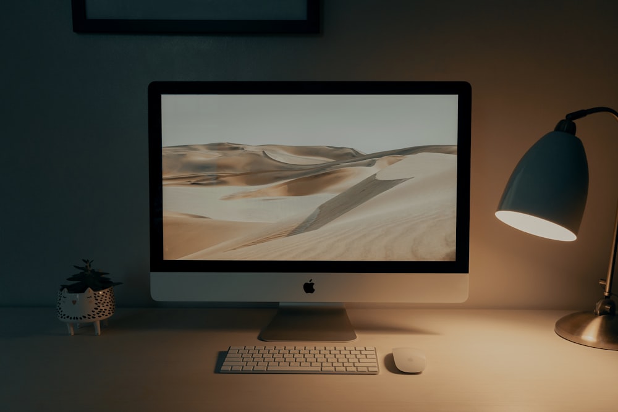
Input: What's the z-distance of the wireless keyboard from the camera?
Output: Around 100.2 centimeters.
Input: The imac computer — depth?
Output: Around 112.0 centimeters.
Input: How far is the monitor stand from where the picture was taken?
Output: Around 114.7 centimeters.
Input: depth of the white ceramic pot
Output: Around 112.7 centimeters.
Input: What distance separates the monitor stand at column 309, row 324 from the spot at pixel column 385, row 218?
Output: Around 26.5 centimeters.
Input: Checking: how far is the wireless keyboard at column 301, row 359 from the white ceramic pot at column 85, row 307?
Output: Around 45.5 centimeters.
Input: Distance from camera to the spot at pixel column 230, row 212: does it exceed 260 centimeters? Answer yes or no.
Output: No.
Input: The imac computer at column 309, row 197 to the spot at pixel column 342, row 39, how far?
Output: Around 40.5 centimeters.
